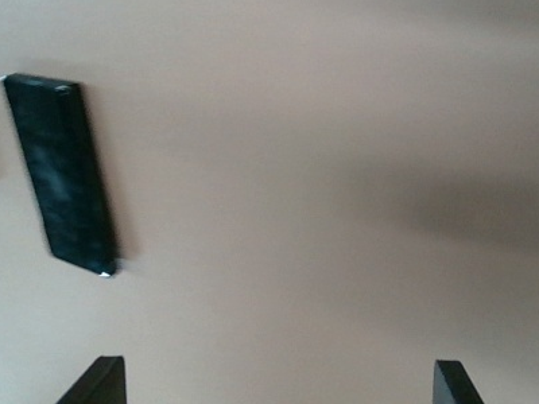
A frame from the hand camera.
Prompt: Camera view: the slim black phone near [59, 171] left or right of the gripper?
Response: left

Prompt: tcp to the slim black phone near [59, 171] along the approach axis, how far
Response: 0.228 metres

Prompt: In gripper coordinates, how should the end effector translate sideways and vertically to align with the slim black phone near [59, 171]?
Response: 0.180 metres left; 0.043 metres up

